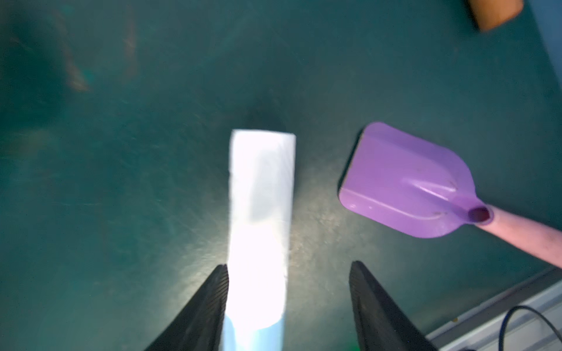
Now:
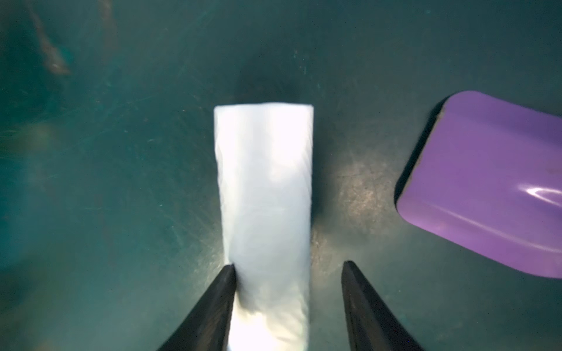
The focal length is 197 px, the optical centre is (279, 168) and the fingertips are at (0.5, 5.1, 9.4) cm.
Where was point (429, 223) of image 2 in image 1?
[359, 208]
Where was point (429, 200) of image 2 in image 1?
[358, 192]
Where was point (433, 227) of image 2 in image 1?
[362, 211]
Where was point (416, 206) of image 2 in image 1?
[351, 197]
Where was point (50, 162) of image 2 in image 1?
[54, 163]
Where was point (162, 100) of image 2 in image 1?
[169, 116]
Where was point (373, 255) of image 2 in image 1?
[325, 234]
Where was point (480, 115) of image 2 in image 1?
[384, 136]
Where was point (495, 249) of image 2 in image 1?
[397, 222]
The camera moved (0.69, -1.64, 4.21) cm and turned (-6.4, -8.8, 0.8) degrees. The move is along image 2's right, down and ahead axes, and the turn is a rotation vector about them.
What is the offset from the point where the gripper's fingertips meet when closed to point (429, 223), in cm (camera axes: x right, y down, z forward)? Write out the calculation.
Same point in image 1: (359, 208)
Lens distortion: small
With the camera's turn undone = (359, 208) rotated by (6.4, 8.8, -0.8) degrees = (396, 186)
Disparity in y = 186 - 223 = -37 px
Pixels from centre = 186 - 168 = 18 px
Depth = (focal length · move down - pixels from centre · move ahead) / disparity = (197 · (-1.64) - 18 · 4.21) / (-37) = (-323.08 - 75.78) / (-37) = -398.86 / (-37) = 10.8 cm
Right of the camera ≈ 8.2 cm
Down from the camera ≈ 2.8 cm
From the fingertips = (right, down, depth) - fingertips = (8.2, 2.8, 10.8) - (0.5, 5.1, 9.4) = (7.7, -2.3, 1.4) cm
Would the fingertips close on that exact spot? no
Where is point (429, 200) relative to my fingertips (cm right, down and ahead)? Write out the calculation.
Same point in image 1: (358, 192)
Lens distortion: small
With the camera's turn undone = (358, 192) rotated by (6.4, 8.8, -0.8) degrees = (395, 169)
Disparity in x = 395 - 429 = -34 px
Pixels from centre = 395 - 279 = 116 px
Depth = (focal length · move right - pixels from centre · move ahead) / disparity = (197 · 0.69 - 116 · 4.21) / (-34) = (135.93 - 488.36) / (-34) = -352.43 / (-34) = 10.4 cm
Right of the camera = (x - centre x) · depth / focal length = (429 - 279) · 10.4 / 197 = 7.9 cm
Down from the camera = (y - centre y) · depth / focal length = (200 - 168) · 10.4 / 197 = 1.7 cm
From the fingertips = (right, down, depth) - fingertips = (7.9, 1.7, 10.4) - (0.5, 5.1, 9.4) = (7.4, -3.4, 1.0) cm
Would the fingertips close on that exact spot? no
